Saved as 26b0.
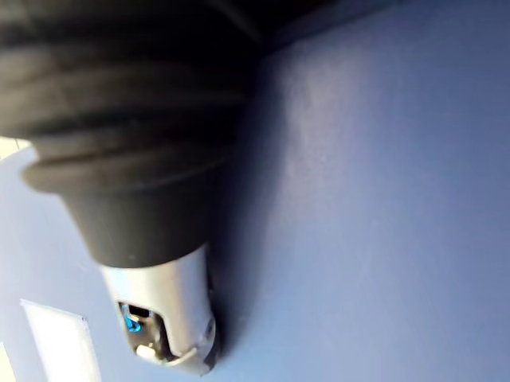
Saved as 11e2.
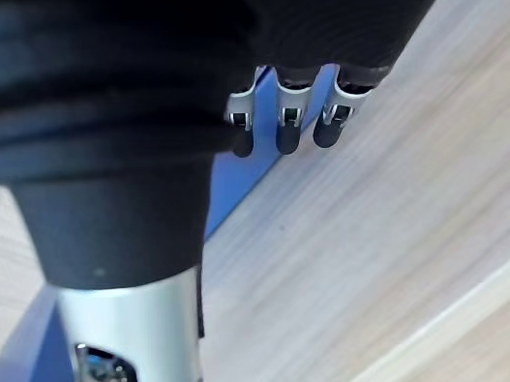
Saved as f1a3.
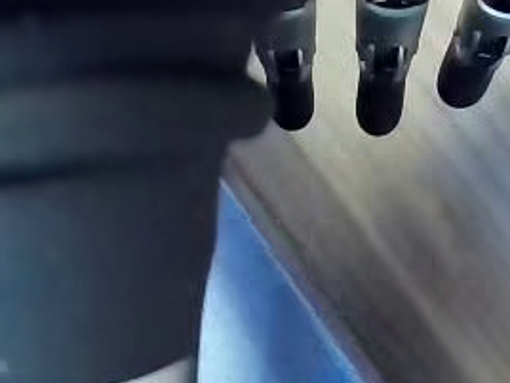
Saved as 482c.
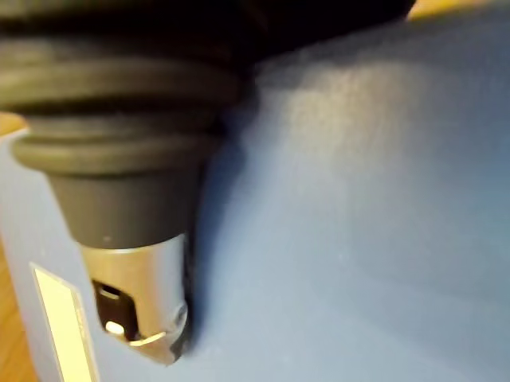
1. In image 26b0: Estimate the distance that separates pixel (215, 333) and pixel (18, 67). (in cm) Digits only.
18.3
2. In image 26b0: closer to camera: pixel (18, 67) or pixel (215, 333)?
pixel (18, 67)
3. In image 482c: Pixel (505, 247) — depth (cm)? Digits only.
8.5
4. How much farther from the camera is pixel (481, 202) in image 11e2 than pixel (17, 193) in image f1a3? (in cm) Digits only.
6.9
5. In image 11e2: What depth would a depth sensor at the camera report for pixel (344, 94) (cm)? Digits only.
14.1
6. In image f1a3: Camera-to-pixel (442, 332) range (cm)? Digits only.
22.6
